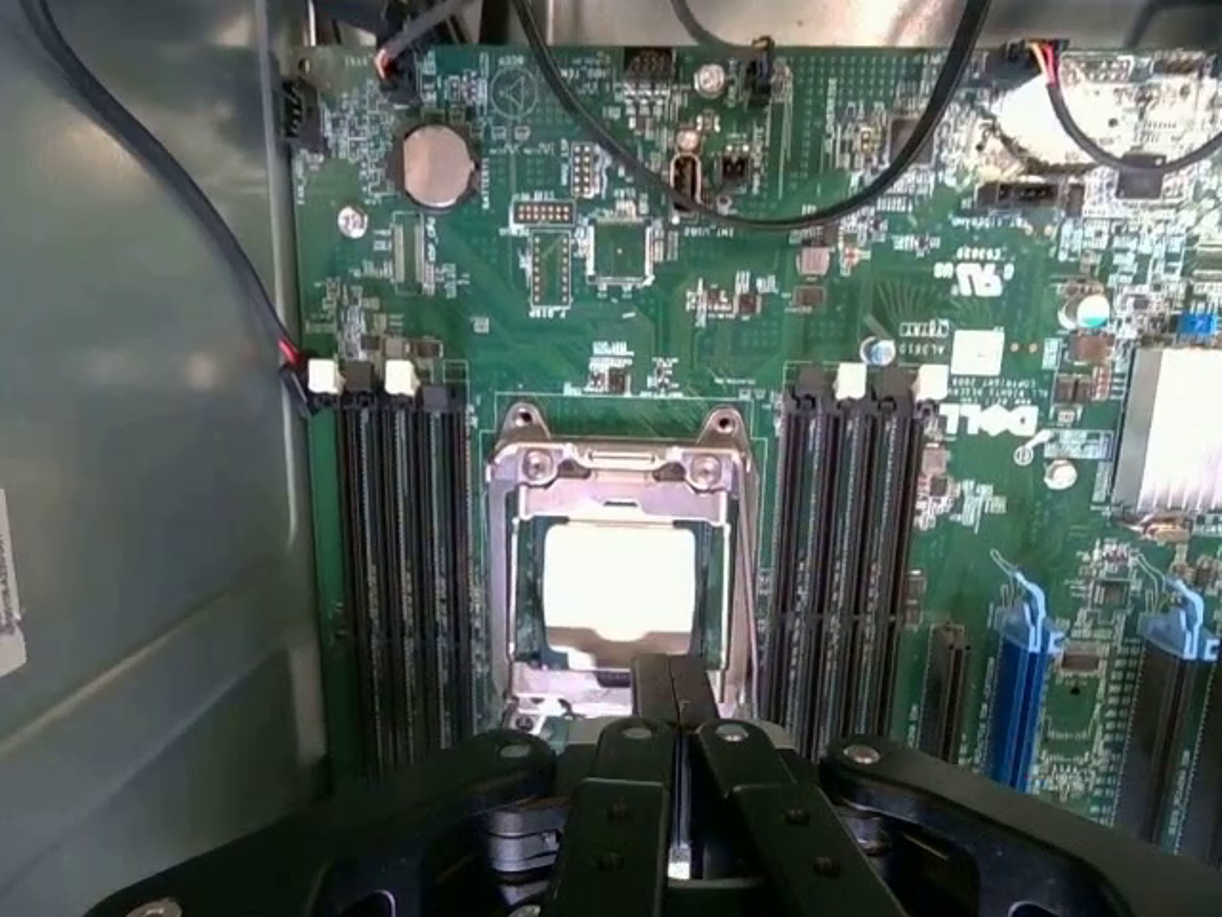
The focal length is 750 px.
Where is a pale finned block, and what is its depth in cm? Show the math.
Location: (1167, 430)
Edges: (1166, 348), (1166, 509)
Size in pixels = 509 − 348 = 161 px
Real size ≈ 4.2 cm
Distance from the camera = focal length × real size / size in pixels = 750 × 4.2 / 161 = 19.6 cm
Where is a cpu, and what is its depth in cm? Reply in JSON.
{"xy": [615, 583], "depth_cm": 21.1}
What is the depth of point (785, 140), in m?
0.19
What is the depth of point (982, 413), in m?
0.20
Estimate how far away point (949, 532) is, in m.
0.21
